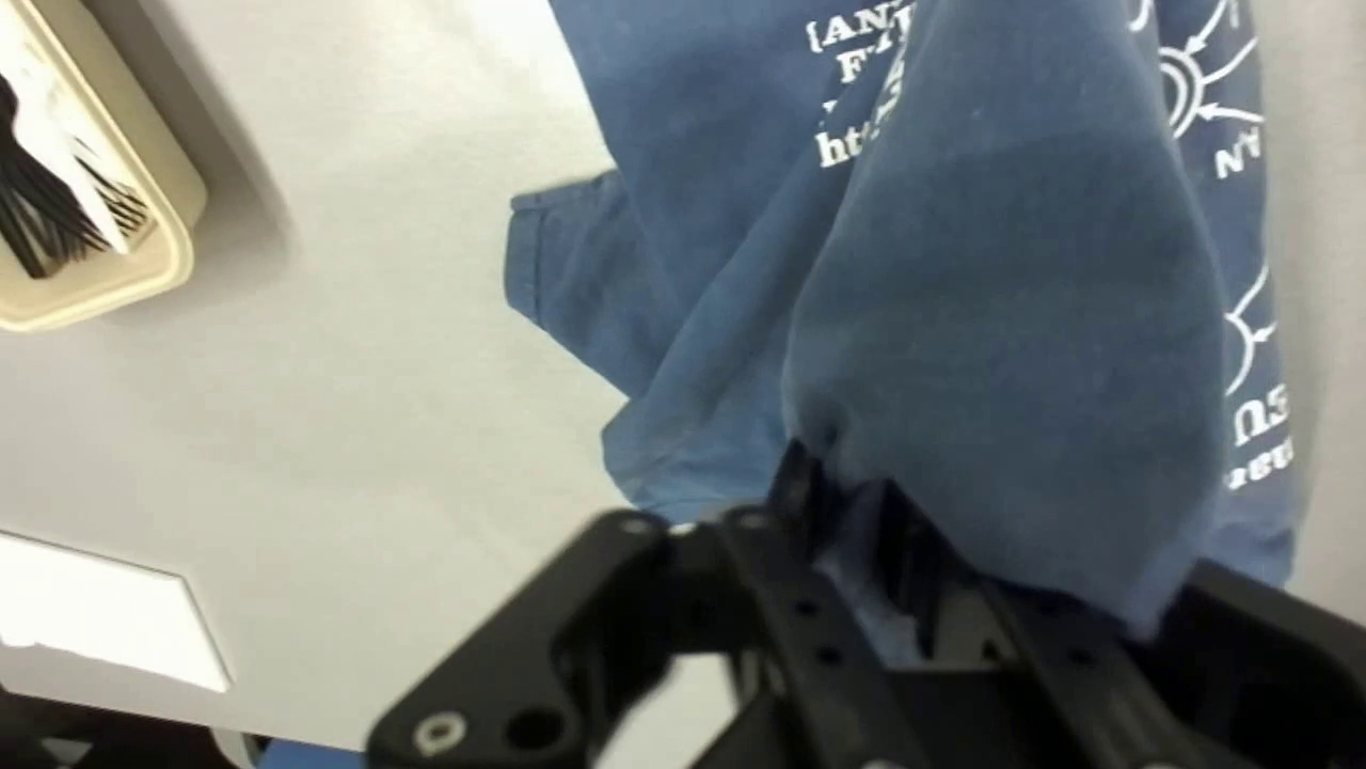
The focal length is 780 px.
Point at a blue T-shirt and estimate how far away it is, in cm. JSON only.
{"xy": [974, 257], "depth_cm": 11.2}
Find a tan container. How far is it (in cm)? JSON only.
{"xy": [107, 281], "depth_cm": 35.7}
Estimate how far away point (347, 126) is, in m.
0.330
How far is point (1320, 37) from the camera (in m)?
0.237
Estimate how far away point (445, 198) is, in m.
0.338
